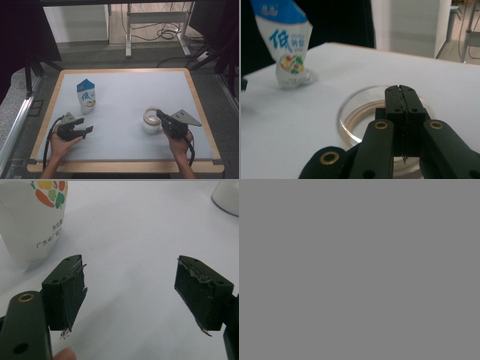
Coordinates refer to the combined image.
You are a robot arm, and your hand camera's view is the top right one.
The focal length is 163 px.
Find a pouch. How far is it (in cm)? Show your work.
Pixel: (288, 45)
Edge pixels: (267, 47), (311, 30)
Size in the image = sqrt((311 - 267)^2 + (47 - 30)^2) = 47 px
Actual size ≈ 9.3 cm
Distance from the camera = focal length * actual size / size in the image = 163 * 9.3 / 47 = 32.3 cm
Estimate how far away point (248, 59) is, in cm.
90.5
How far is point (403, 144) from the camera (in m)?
0.083
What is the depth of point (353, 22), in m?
1.429
